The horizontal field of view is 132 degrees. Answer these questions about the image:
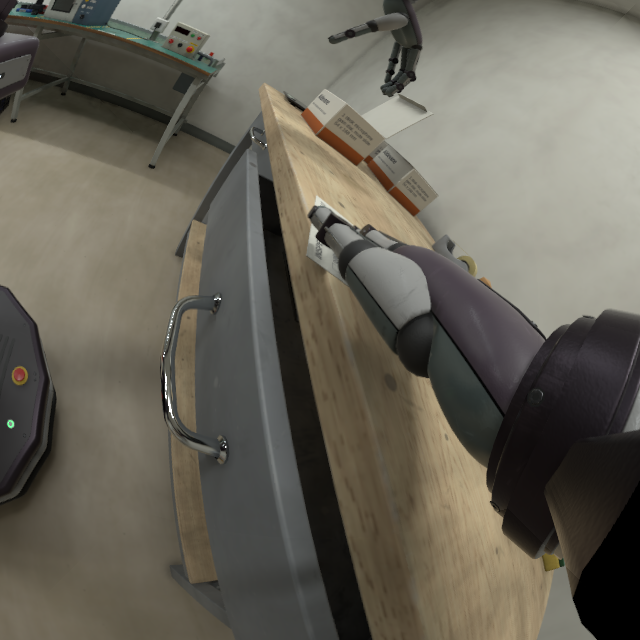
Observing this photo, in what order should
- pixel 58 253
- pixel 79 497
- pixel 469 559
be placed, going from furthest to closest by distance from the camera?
pixel 58 253
pixel 79 497
pixel 469 559

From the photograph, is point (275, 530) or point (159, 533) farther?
point (159, 533)

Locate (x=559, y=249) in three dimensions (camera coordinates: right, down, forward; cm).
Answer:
(65.3, -19.2, 54.4)

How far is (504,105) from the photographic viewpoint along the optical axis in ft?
2.293

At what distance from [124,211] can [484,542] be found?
1686 millimetres

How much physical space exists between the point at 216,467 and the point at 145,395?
85.1 cm

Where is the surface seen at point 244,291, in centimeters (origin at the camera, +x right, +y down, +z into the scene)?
(-5.5, -2.1, 19.8)

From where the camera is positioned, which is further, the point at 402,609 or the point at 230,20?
the point at 230,20

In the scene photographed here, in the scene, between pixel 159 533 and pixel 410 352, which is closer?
pixel 410 352

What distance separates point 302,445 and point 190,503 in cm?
50.5

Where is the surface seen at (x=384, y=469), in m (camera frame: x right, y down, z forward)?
(0.031, 0.072, 0.119)

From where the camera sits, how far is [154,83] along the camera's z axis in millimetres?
1486

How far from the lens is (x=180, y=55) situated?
95.1cm

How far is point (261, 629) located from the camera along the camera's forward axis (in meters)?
0.095

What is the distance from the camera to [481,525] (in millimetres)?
145

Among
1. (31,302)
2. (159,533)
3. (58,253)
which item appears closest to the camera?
(159,533)

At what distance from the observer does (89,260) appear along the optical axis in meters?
0.879

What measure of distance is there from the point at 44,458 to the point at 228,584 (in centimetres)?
73.3

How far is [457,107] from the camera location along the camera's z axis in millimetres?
877

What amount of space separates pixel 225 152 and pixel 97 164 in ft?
4.649

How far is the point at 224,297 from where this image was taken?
22.9 cm

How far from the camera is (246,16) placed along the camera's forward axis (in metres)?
1.216

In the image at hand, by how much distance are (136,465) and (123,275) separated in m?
0.770
